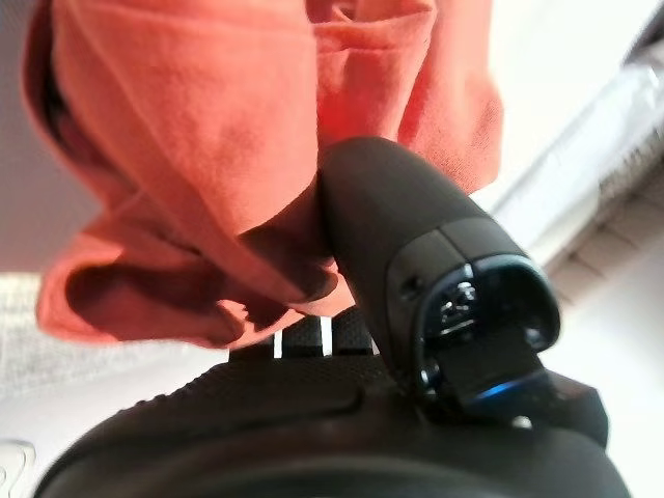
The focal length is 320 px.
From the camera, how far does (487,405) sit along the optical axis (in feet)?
0.16

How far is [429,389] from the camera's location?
53 millimetres

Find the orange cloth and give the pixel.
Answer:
(208, 134)
